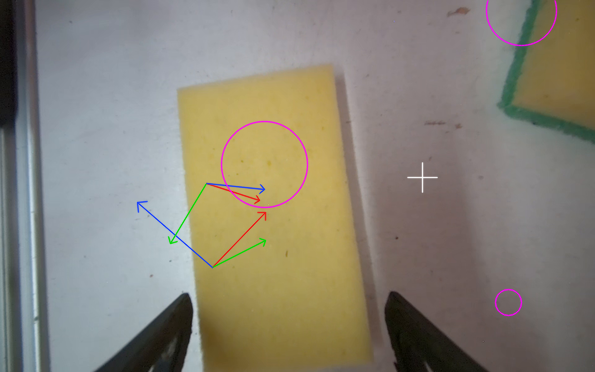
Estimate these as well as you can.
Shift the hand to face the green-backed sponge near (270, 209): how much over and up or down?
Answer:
Move 0.3 in to the left and 1.6 in up to align with the green-backed sponge near (270, 209).
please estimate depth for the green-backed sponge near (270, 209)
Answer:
Around 3.5 in.
